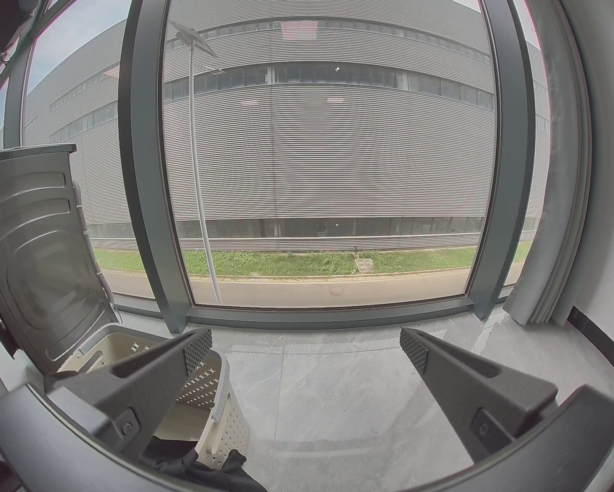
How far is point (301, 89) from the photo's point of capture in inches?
21.96

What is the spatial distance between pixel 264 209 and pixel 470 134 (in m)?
0.895

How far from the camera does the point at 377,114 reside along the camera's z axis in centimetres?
59.6

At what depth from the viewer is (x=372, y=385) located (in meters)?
0.605

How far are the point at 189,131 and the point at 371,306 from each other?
106.2 cm

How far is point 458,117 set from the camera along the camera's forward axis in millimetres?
591

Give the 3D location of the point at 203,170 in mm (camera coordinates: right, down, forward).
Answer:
(-381, -274, 657)

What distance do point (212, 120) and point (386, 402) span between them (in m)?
1.108

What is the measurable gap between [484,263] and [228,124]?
1.260 m

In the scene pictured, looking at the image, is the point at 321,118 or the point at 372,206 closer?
the point at 321,118

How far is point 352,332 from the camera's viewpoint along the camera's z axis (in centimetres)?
84.2

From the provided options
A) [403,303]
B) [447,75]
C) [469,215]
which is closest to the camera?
[447,75]

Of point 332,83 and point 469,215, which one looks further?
point 469,215

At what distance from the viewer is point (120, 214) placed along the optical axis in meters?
0.701

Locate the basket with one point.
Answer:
(215, 404)

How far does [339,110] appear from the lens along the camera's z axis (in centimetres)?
59.1

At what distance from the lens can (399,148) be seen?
647mm

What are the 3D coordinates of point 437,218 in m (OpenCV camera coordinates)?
(0.552, -0.107, 0.762)
